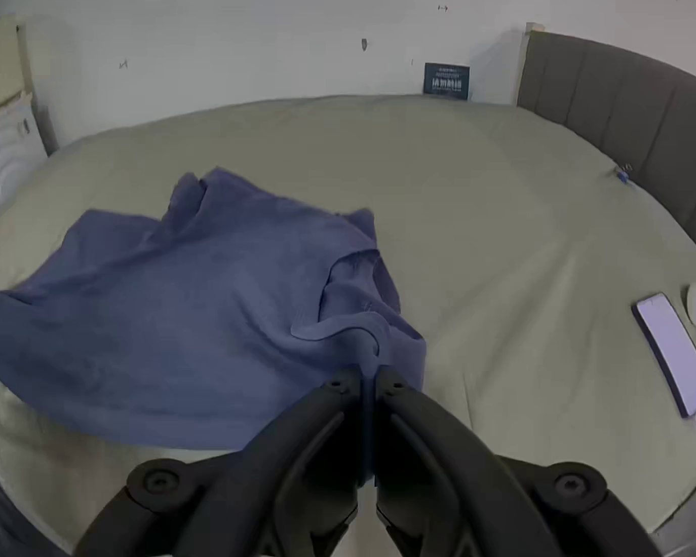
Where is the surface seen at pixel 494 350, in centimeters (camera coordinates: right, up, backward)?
(12.6, -6.6, -22.7)

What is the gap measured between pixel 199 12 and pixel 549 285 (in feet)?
4.04

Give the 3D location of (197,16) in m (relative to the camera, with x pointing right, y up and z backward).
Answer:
(-0.561, 0.873, -0.625)

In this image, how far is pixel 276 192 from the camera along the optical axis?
39.4 cm

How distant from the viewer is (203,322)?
213 mm

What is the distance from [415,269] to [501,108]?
0.80 metres

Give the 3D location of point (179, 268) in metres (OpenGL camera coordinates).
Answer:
(-0.158, 0.005, -0.242)

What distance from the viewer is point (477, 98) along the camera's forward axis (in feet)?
2.87

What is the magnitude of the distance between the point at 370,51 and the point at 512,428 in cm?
106.2

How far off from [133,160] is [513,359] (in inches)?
32.54

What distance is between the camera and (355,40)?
29.09 inches

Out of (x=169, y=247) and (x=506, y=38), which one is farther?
(x=506, y=38)

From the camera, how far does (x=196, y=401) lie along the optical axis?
182mm

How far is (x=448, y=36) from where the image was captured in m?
0.71

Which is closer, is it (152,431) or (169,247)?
(152,431)

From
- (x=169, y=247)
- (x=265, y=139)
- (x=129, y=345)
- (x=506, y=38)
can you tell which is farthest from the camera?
(x=506, y=38)

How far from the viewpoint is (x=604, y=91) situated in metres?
0.39

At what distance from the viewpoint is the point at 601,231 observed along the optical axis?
302 mm

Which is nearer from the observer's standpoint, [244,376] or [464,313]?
[244,376]

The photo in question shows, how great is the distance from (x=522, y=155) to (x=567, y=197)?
15.2cm

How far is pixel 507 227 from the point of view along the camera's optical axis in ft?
1.06

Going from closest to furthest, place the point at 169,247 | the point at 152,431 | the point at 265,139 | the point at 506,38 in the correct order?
the point at 152,431, the point at 169,247, the point at 265,139, the point at 506,38

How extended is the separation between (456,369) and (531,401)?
0.236 feet
